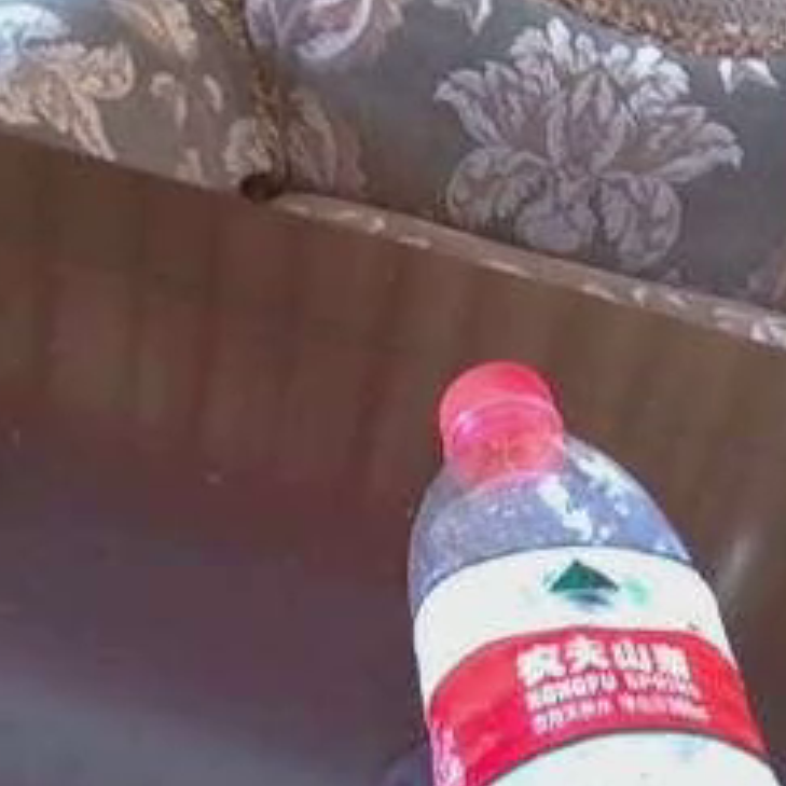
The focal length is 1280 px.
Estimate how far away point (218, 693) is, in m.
0.31
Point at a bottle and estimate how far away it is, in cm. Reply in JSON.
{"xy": [583, 690], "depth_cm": 24.3}
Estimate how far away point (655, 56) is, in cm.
131.9
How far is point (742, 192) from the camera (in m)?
1.32
